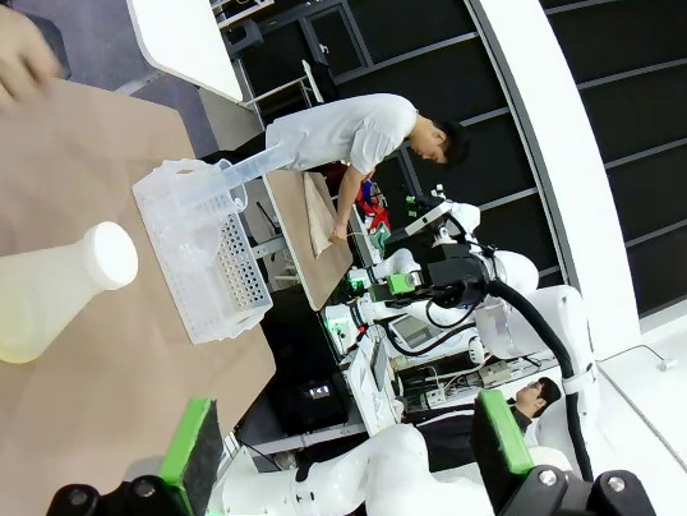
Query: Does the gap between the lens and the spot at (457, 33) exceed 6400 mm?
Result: no
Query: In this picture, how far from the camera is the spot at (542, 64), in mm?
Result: around 3822 mm
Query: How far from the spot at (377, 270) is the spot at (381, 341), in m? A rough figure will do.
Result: around 0.43 m
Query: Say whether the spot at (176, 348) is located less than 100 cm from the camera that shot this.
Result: yes
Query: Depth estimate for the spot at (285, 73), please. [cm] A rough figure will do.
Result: around 464 cm
